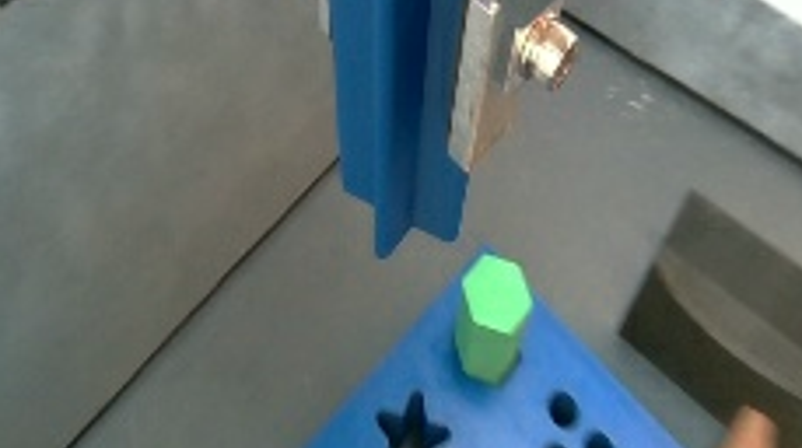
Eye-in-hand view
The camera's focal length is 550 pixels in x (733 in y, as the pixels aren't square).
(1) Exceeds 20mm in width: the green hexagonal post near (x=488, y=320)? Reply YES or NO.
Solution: YES
